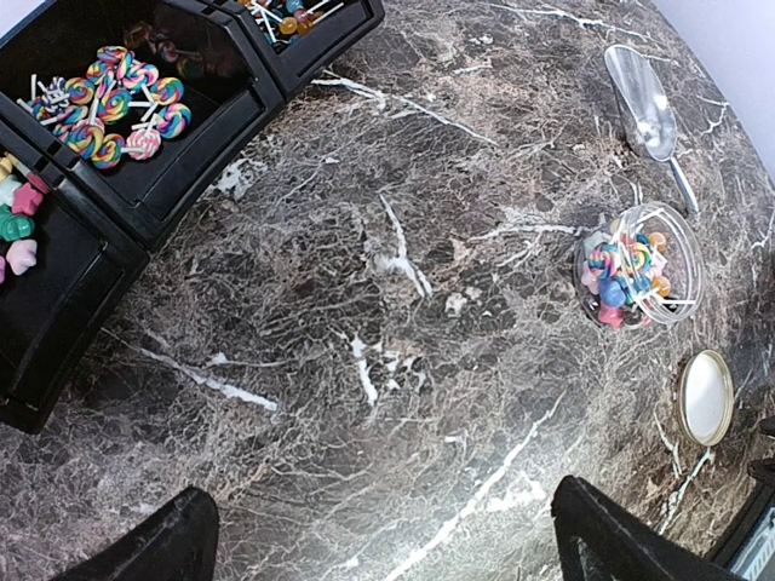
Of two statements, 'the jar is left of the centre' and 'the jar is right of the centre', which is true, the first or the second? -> the second
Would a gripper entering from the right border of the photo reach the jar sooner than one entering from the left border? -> yes
